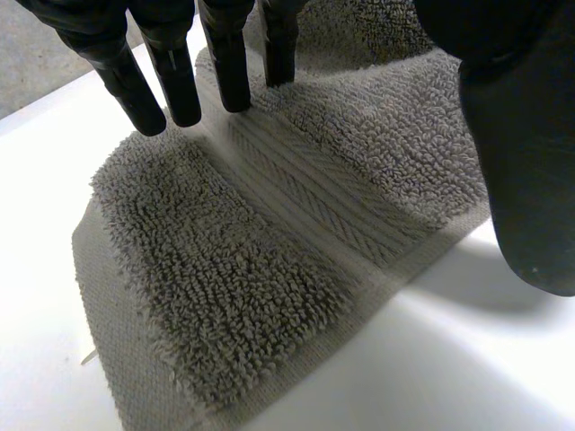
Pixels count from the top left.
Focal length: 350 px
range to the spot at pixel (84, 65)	59.0 cm
